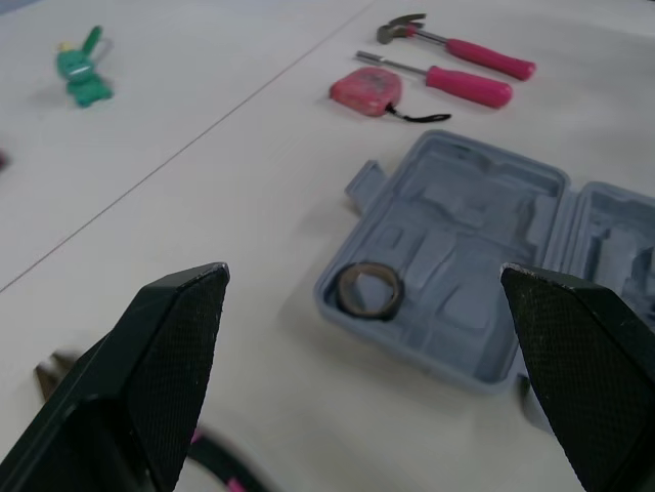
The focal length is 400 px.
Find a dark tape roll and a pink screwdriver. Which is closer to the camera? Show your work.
Dark tape roll: at (349, 274), depth ≈ 25.7 cm
Pink screwdriver: at (485, 91), depth ≈ 38.5 cm
Compare the depths: 25.7 < 38.5
Closer: dark tape roll
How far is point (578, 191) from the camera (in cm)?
32.0
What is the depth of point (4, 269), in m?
0.274
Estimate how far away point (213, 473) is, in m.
0.186
